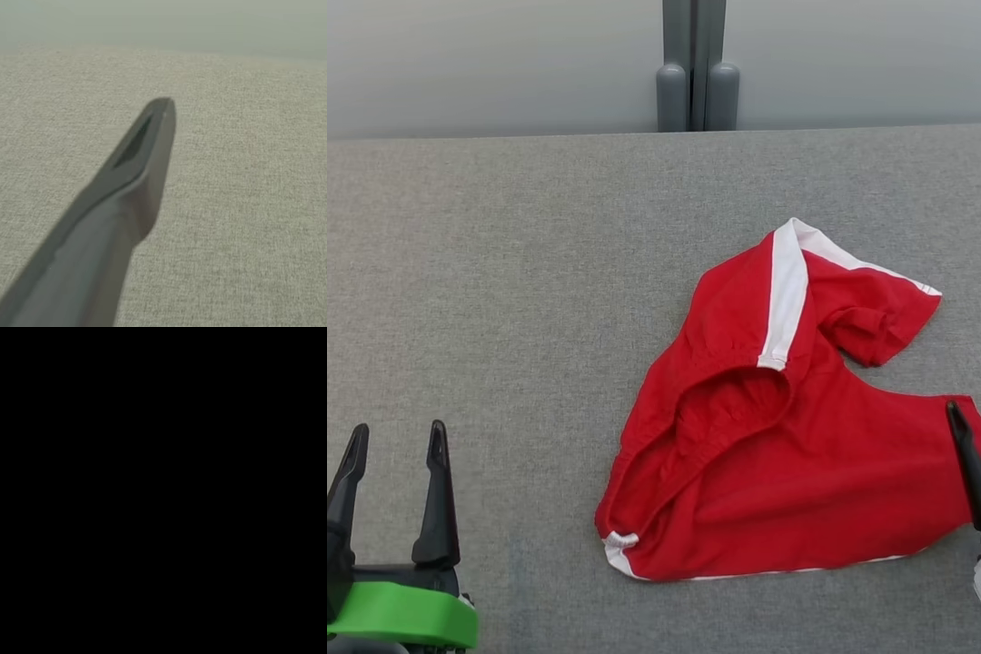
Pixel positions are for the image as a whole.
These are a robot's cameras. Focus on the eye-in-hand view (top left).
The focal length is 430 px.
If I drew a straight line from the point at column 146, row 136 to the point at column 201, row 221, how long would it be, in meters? 0.187 meters.
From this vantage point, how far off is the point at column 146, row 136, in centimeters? 9.2 centimeters.
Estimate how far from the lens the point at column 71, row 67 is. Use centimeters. 45.2 centimeters.
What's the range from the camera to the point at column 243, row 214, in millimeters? 274 millimeters.
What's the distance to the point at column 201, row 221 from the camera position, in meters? 0.273 meters.
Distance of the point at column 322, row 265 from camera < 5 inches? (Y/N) N.
